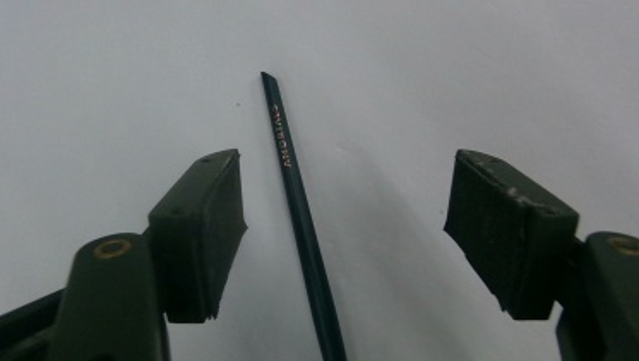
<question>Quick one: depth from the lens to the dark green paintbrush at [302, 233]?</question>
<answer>5 inches</answer>
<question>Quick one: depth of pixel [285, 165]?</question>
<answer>5 inches</answer>
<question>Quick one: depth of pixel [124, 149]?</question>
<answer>5 inches</answer>
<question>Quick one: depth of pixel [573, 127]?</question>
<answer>6 inches</answer>
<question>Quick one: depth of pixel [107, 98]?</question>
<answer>5 inches</answer>
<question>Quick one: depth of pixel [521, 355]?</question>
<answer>5 inches</answer>
